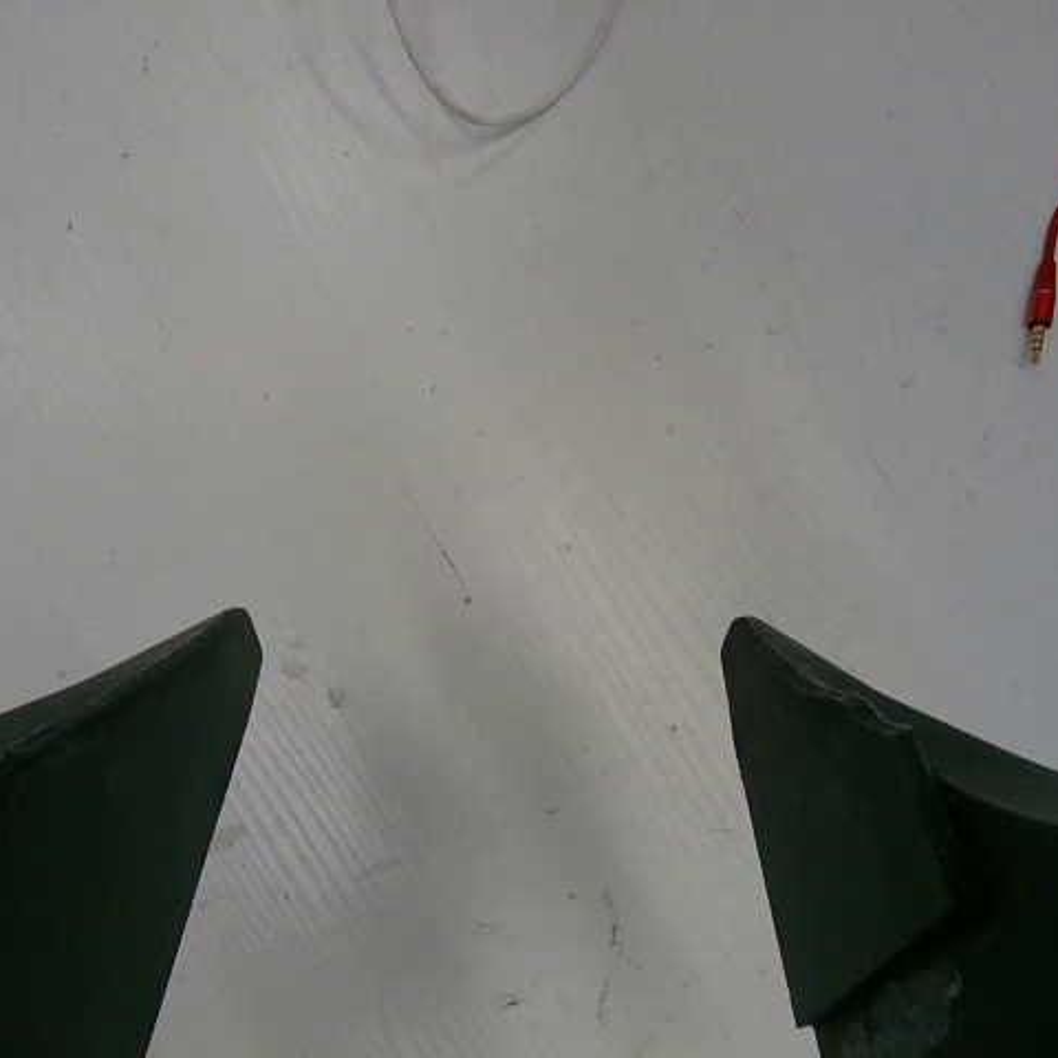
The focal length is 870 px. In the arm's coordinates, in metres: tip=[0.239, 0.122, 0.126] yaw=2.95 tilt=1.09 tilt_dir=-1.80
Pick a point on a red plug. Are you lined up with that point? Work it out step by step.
Red plug: at (1037, 294)
Spot straight below the gripper: (480, 672)
Gap right in the picture ≈ 0.182 m
Gap up in the picture ≈ 0.124 m
Picture right, in the arm's axes = (cos(yaw), sin(yaw)) = (cos(2.95), sin(2.95)) = (-0.982, 0.190)
Picture up, in the arm's axes = (-sin(yaw), cos(yaw)) = (-0.190, -0.982)
Move = gap right × picture right + gap up × picture up = 0.182 × (-0.982, 0.190) + 0.124 × (-0.190, -0.982) = (-0.202, -0.087) m
Goal = tip + move = (0.239, 0.122) + (-0.202, -0.087) = (0.037, 0.035) m
Length of the move = √((-0.202)² + (-0.087)²) = 0.220 m
Lined up (within 0.02 m)? 0.220 ≥ 0.02, so no
